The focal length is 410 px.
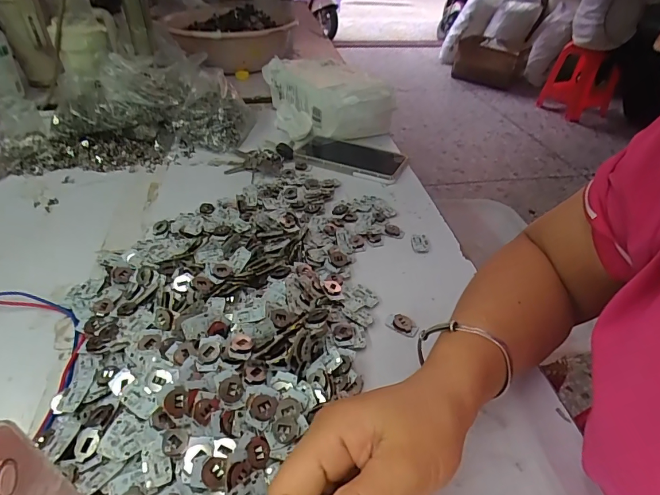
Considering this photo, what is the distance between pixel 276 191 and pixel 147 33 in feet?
1.831

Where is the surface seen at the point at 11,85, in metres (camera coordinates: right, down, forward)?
(-0.645, -0.327, 0.823)

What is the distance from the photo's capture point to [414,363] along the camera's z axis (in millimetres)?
354

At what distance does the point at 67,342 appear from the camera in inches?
14.33

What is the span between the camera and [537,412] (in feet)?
1.060

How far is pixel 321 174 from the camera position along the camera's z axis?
0.594 meters

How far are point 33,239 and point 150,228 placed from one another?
0.135m

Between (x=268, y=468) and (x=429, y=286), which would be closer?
(x=268, y=468)

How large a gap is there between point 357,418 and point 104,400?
0.216 m

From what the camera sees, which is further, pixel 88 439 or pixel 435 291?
pixel 435 291

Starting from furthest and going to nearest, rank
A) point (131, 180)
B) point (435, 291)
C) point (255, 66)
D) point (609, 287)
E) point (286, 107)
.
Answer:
point (255, 66), point (286, 107), point (131, 180), point (435, 291), point (609, 287)

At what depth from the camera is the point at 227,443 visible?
0.284m

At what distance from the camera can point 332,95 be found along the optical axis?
63.9 centimetres

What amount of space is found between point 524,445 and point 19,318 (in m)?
0.449

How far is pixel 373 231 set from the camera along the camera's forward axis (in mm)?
488

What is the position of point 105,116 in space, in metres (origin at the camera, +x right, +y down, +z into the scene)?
(-0.350, -0.205, 0.637)

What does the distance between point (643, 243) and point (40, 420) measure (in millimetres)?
433

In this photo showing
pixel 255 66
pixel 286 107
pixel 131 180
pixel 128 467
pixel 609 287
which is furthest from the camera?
pixel 255 66

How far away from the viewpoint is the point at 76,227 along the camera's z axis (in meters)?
0.496

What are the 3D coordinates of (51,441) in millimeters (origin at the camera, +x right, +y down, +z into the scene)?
(-196, 136, 287)

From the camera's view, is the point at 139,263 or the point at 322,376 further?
the point at 139,263

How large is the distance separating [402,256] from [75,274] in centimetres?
35.0

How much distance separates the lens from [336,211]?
20.18 inches
